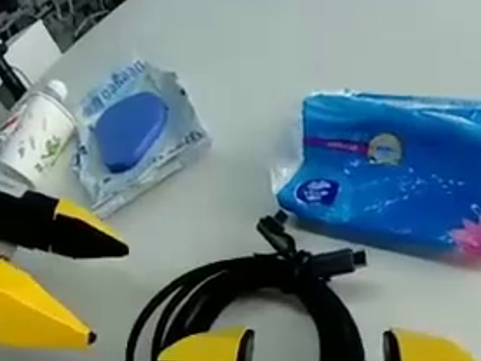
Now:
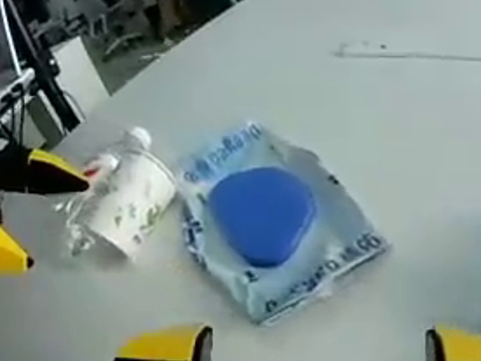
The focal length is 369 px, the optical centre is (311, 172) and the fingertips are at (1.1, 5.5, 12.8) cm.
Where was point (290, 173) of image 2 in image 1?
[156, 95]
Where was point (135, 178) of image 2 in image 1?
[34, 115]
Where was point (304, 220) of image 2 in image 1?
[152, 129]
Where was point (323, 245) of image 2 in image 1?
[163, 146]
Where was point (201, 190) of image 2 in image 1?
[91, 121]
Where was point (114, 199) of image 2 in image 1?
[19, 135]
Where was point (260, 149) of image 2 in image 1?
[141, 80]
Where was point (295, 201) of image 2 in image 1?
[151, 115]
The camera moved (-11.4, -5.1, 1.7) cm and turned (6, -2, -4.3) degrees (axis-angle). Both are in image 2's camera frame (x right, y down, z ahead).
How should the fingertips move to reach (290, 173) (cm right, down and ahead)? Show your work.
Same point in image 1: (156, 95)
Lens distortion: too large to triangulate
Estimated depth: about 32.2 cm
Right of the camera = (x - centre x) * depth / focal length = (290 - 311) * 32.2 / 369 = -1.8 cm
Down from the camera = (y - centre y) * depth / focal length = (173 - 172) * 32.2 / 369 = 0.1 cm
Offset = (right, down, depth) - fingertips = (-1.8, 0.1, 32.2) - (1.1, 5.5, 12.8) = (-2.9, -5.4, 19.4) cm
Between the fingers? no
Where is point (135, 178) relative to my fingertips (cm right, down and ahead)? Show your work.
Same point in image 1: (34, 115)
Lens distortion: too large to triangulate
Estimated depth: about 28.8 cm
Right of the camera: about -15.0 cm
Down from the camera: about 0.5 cm
Offset = (right, down, depth) - fingertips = (-15.0, 0.5, 28.8) - (1.1, 5.5, 12.8) = (-16.1, -5.0, 16.0) cm
Between the fingers? no
